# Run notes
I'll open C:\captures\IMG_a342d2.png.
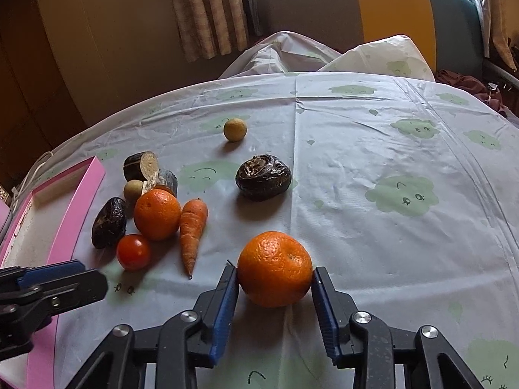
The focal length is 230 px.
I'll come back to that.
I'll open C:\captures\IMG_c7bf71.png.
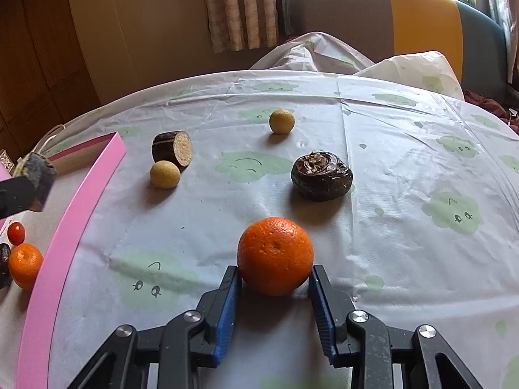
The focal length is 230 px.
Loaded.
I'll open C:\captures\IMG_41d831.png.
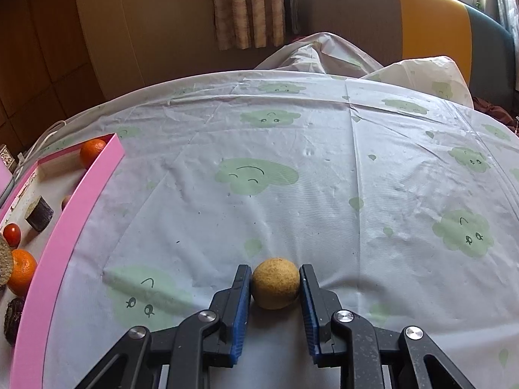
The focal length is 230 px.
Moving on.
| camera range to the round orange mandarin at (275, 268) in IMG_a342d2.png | 10.6 cm |
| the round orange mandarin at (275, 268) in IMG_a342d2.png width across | 3.8 cm |
